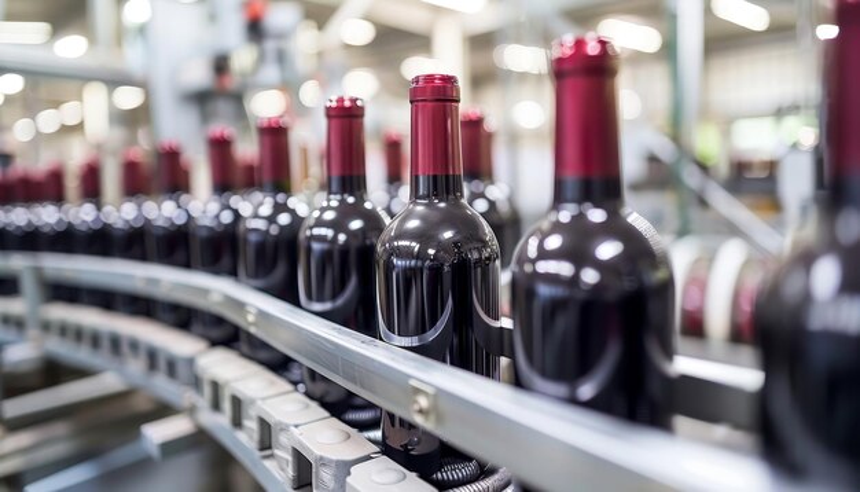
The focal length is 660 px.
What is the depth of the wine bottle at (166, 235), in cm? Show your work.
Endpoints: (169, 142), (167, 323)
True size ≈ 31.1 cm
Size in pixels = √((169 - 167)² + (323 - 142)²) = 181 px
Distance from the camera = focal length · true size / size in pixels = 660 · 31.1 / 181 = 113.4 cm
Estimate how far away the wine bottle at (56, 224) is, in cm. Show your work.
Endpoints: (48, 168), (62, 300)
True size ≈ 29.5 cm
Size in pixels = √((62 - 48)² + (300 - 168)²) = 133 px
Distance from the camera = focal length · true size / size in pixels = 660 · 29.5 / 133 = 146.4 cm
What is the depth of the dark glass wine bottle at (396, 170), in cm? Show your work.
Endpoints: (392, 132), (394, 216)
True size ≈ 13.6 cm
Size in pixels = √((394 - 392)² + (216 - 132)²) = 84 px
Distance from the camera = focal length · true size / size in pixels = 660 · 13.6 / 84 = 106.9 cm
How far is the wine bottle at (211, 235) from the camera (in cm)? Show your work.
Endpoints: (218, 127), (211, 341)
True size ≈ 31.7 cm
Size in pixels = √((218 - 211)² + (341 - 127)²) = 214 px
Distance from the camera = focal length · true size / size in pixels = 660 · 31.7 / 214 = 97.8 cm
